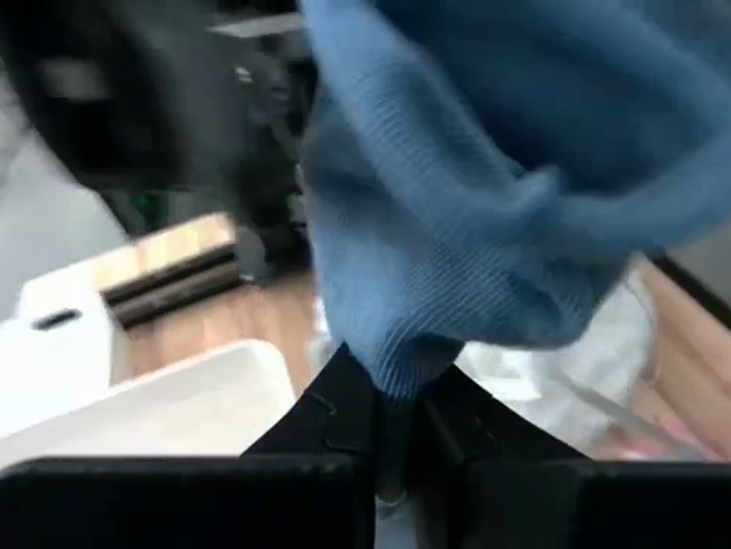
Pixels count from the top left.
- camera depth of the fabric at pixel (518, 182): 78 mm
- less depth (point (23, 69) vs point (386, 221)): Point (386, 221)
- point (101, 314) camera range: 596 mm
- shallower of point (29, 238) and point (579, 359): Point (579, 359)
